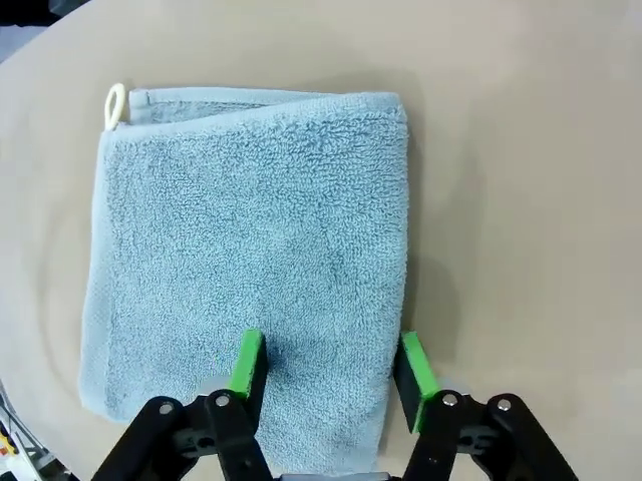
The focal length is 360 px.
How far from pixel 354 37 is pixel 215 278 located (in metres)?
0.12

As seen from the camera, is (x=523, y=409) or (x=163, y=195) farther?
(x=163, y=195)

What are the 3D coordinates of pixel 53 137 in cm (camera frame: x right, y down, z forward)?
(-21.2, -8.7, 22.2)

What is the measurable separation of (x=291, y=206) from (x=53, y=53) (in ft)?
0.86

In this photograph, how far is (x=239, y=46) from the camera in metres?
0.15

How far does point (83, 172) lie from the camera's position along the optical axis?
212mm

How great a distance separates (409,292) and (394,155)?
0.186ft

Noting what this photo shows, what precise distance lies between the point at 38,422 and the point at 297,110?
67.5 cm

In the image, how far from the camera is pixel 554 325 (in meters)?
0.12

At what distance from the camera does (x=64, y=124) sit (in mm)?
213

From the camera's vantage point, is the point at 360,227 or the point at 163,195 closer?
the point at 360,227

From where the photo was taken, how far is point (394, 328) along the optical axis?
0.13 meters

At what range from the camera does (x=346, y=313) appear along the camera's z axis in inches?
5.34

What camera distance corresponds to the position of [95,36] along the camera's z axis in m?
0.18

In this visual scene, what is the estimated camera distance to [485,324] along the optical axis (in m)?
0.14

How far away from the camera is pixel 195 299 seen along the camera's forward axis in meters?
0.16

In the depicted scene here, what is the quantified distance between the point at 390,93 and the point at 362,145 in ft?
0.08

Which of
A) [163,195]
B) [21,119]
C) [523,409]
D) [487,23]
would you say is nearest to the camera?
[523,409]

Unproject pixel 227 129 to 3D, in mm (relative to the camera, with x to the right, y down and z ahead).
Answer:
(-39, -48, 140)

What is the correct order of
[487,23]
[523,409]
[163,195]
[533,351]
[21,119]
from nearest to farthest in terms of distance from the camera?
[523,409] → [487,23] → [533,351] → [163,195] → [21,119]

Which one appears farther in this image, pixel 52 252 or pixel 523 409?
pixel 52 252

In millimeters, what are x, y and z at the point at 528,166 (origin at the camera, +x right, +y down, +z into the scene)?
(76, -30, 118)

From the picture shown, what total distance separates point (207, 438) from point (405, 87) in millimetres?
139
